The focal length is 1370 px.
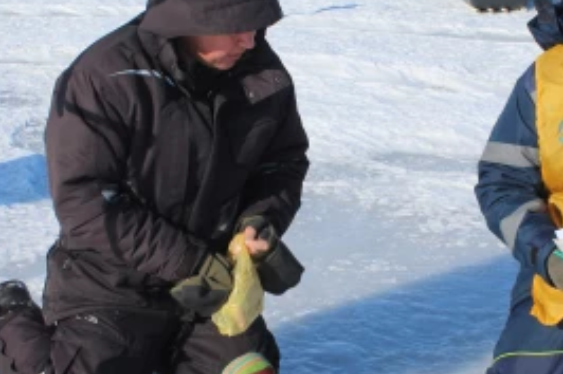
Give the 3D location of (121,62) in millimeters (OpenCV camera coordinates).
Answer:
(-336, -264, 2916)

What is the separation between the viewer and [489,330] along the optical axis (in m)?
3.56

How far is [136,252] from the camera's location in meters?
2.92

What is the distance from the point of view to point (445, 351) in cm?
344

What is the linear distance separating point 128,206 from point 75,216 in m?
0.11

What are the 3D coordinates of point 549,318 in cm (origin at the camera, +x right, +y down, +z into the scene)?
(59, 29, 298)

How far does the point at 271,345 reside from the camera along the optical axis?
3152 mm

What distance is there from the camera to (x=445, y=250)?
408 cm

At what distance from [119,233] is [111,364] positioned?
0.28 m

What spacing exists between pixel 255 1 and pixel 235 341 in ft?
2.51

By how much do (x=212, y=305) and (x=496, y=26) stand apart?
468cm

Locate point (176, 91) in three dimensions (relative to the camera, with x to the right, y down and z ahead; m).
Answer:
(-0.22, -0.20, 2.95)

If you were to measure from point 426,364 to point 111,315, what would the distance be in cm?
82

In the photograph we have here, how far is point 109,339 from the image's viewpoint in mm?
2987

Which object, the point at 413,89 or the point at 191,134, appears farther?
the point at 413,89

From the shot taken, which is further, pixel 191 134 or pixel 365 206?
pixel 365 206

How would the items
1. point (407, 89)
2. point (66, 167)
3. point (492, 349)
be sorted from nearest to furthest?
point (66, 167) → point (492, 349) → point (407, 89)

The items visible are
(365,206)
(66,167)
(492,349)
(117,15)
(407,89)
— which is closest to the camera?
(66,167)

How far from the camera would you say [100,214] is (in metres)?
2.90

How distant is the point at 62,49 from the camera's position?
654 cm

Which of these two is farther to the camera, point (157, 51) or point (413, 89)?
point (413, 89)

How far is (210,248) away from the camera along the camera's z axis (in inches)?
119

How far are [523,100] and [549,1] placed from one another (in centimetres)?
25
